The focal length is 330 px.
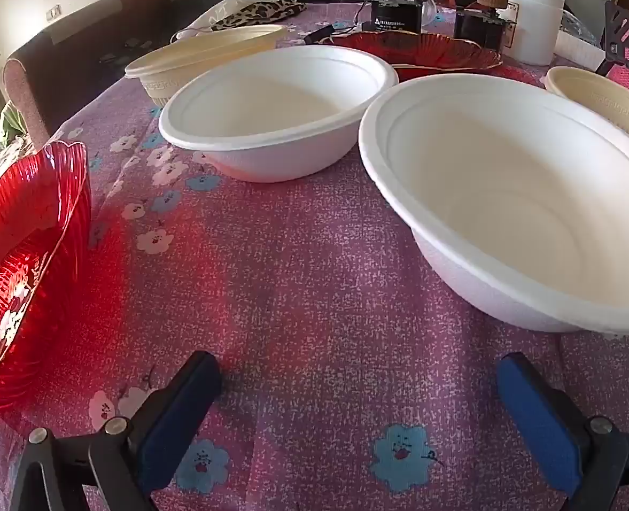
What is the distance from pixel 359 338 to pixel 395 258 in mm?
39

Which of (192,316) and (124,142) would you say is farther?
(124,142)

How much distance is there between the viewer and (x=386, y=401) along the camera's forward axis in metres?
0.10

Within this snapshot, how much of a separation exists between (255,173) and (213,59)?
10.9 cm

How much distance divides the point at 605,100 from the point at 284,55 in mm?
267

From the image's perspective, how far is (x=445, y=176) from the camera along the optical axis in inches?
5.62

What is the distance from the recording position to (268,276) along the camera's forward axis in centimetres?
13.9

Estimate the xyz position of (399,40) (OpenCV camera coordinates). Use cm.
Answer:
(8.1, -22.6, 28.2)

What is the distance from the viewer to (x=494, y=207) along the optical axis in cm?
14.5

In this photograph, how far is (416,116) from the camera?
130 millimetres

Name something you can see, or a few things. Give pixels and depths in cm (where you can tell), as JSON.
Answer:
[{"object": "beige bowl", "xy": [205, 53], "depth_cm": 18.6}, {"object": "red ribbed plate", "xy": [7, 283]}, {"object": "purple flowered cloth", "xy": [317, 272], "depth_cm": 13.8}]

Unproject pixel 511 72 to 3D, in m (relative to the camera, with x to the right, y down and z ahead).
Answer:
(0.190, -0.187, 0.248)

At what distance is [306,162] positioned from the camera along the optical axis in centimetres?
15.1

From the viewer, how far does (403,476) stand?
0.09 meters

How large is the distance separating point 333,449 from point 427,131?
0.13 metres

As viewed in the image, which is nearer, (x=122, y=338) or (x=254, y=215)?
(x=122, y=338)

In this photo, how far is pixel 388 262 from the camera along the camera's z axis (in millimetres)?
136

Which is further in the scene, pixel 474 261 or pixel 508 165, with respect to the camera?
pixel 508 165
